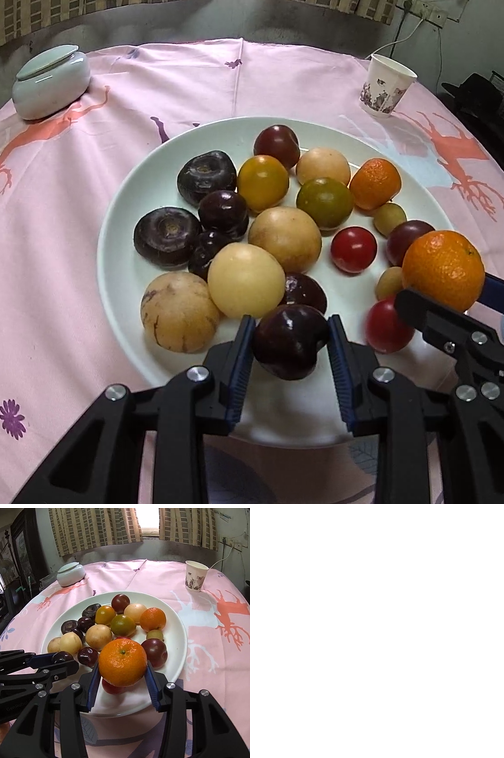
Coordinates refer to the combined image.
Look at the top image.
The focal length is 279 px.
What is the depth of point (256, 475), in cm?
11.4
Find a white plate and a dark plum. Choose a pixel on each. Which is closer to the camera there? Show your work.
White plate: at (124, 217), depth ≈ 15.6 cm
Dark plum: at (289, 341), depth ≈ 10.1 cm
Comparison: 10.1 < 15.6
Answer: dark plum
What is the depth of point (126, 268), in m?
0.146
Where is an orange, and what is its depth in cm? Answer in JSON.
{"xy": [443, 269], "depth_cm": 11.5}
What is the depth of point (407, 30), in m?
0.793
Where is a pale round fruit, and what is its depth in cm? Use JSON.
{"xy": [245, 279], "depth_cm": 12.7}
